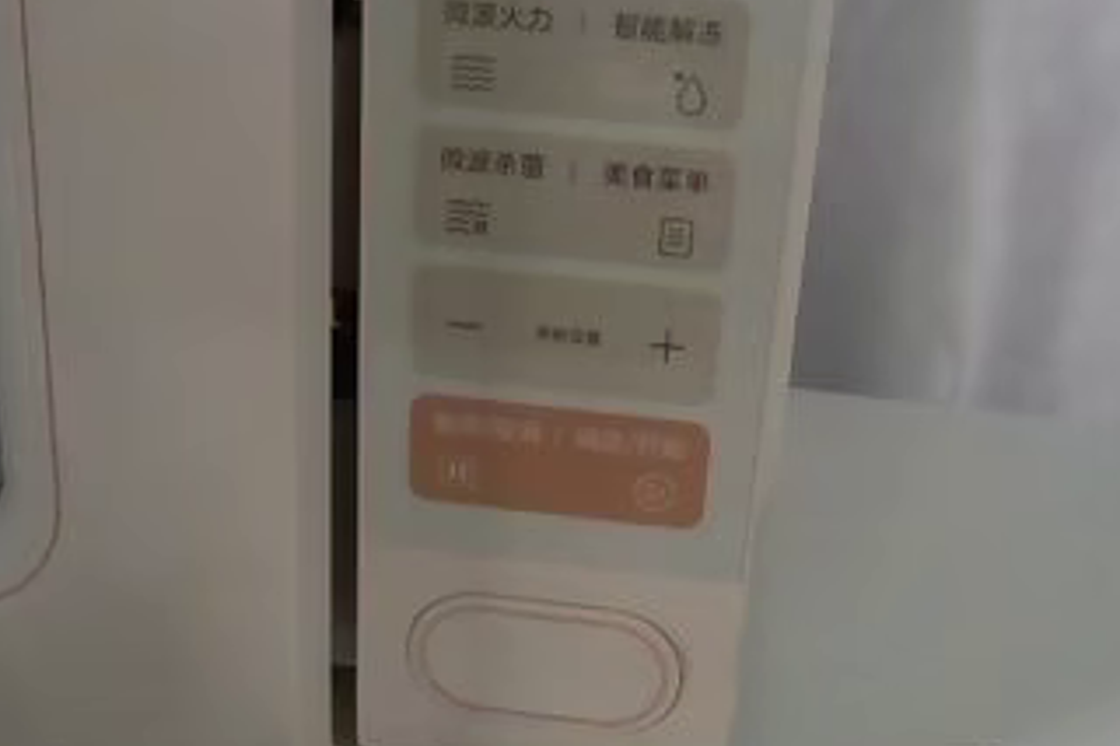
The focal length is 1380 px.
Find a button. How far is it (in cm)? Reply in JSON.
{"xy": [551, 660], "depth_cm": 28.7}
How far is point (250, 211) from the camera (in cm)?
23.6
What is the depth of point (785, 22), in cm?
23.7
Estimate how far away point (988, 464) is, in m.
0.497
